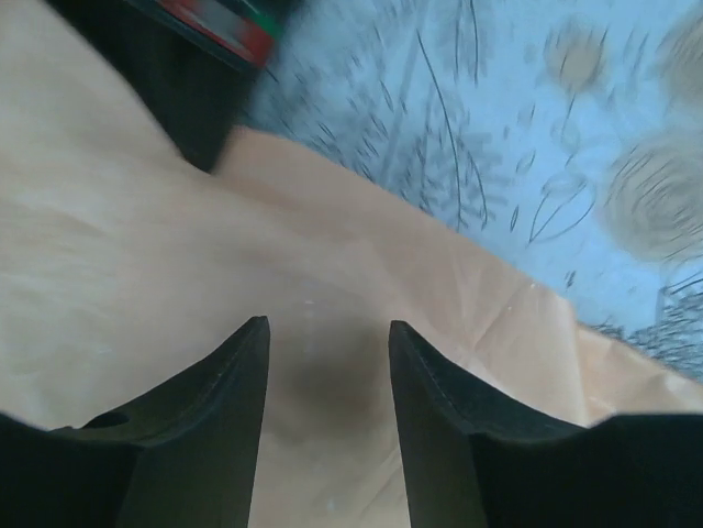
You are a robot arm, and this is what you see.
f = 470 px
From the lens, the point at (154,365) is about 18.8 cm away.
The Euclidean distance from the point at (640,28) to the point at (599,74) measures 1.7 cm.
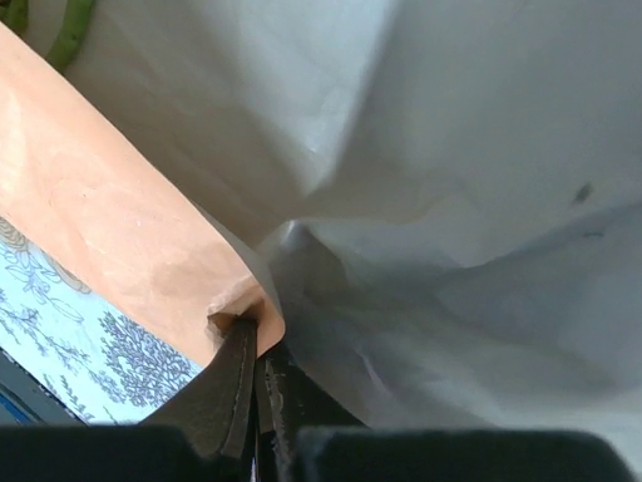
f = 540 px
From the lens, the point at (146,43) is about 12.2 cm away.
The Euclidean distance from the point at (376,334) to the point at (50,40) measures 11.1 cm.
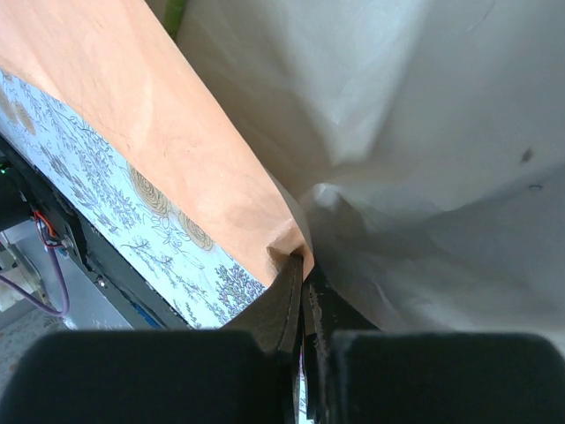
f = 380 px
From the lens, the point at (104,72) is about 17.6 cm away.
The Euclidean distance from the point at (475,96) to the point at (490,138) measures 1.0 cm.
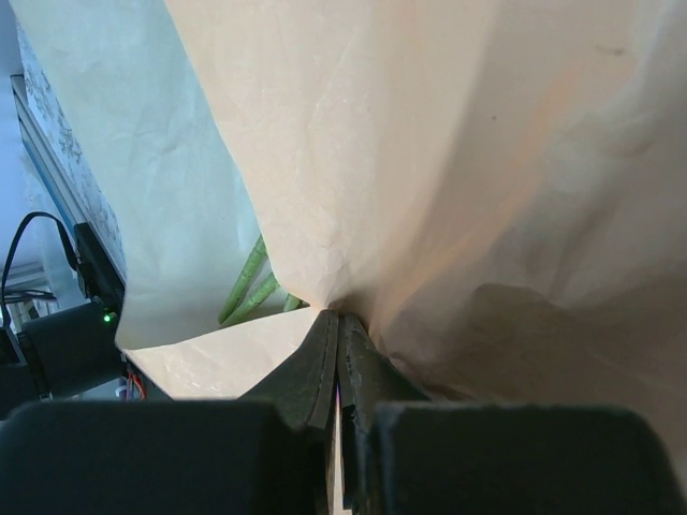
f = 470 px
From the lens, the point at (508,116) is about 9.7 cm away.
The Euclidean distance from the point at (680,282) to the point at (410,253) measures 6.0 cm.
